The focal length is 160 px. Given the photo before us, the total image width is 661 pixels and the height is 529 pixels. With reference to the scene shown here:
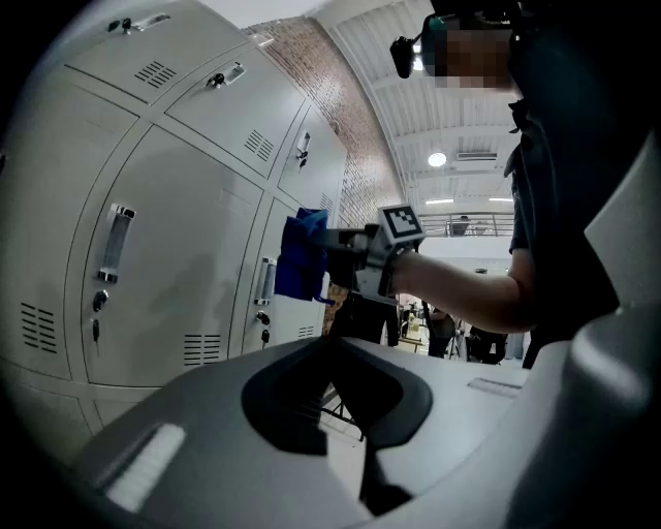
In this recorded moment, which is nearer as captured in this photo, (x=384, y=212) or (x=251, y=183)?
(x=384, y=212)

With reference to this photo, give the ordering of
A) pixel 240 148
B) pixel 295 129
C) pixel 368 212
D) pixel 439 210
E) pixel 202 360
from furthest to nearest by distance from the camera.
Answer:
1. pixel 439 210
2. pixel 368 212
3. pixel 295 129
4. pixel 240 148
5. pixel 202 360

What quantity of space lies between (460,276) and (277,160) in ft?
1.53

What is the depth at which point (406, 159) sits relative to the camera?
370.0 centimetres

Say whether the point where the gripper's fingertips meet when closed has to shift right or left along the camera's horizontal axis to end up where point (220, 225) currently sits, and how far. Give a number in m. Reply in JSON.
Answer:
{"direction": "left", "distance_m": 0.210}

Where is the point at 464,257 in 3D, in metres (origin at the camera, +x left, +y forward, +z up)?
(-3.522, 3.368, 0.132)

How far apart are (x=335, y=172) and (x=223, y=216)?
1.598 ft

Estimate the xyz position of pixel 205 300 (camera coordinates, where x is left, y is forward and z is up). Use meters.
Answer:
(0.219, 0.226, -0.066)

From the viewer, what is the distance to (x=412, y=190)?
14.249 ft

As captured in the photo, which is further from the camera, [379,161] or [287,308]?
[379,161]

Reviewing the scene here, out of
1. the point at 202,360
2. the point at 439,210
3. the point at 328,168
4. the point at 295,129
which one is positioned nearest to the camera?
the point at 202,360

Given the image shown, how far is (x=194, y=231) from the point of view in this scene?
0.21m

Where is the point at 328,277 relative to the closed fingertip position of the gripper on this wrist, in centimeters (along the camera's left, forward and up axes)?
(1.3, 44.5, 0.1)

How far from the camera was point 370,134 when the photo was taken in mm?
2369

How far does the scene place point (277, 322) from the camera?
0.36m

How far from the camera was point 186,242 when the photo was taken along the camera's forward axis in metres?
0.20

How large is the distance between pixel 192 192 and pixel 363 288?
325 mm

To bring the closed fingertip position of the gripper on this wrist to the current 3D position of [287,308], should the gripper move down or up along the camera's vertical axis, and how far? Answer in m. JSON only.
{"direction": "down", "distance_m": 0.067}

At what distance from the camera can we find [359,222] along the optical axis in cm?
188.8

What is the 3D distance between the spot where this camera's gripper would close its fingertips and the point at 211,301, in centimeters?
25.5

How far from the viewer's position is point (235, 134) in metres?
0.25

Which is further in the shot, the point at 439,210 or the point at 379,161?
the point at 439,210

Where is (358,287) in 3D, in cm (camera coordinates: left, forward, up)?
(-4.3, 23.2, -3.8)

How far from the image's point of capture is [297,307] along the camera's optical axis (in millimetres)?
426

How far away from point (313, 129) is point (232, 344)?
0.69 metres

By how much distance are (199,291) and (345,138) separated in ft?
6.81

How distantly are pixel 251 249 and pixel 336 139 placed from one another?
24.88 inches
